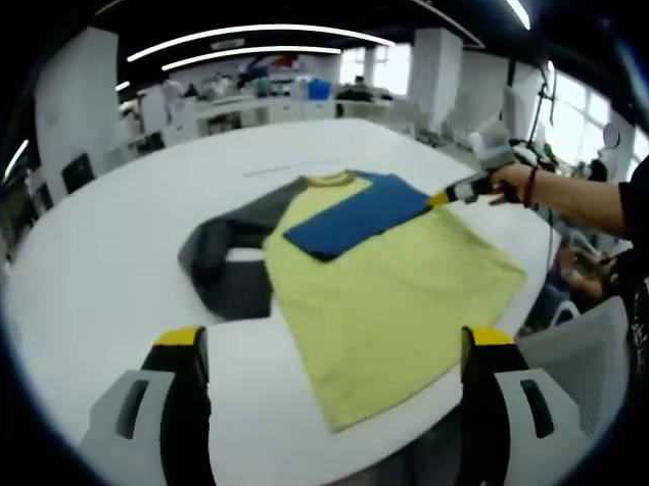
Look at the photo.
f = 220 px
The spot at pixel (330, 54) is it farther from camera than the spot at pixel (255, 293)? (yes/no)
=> Yes
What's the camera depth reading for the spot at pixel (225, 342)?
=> About 7.7 inches.
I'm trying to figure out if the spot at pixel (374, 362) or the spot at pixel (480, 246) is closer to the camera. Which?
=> Looks like the spot at pixel (374, 362).
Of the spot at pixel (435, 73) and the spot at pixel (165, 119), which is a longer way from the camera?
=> The spot at pixel (435, 73) is further.
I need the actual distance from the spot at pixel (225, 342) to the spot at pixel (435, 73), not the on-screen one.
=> Estimated: 191.8 inches.
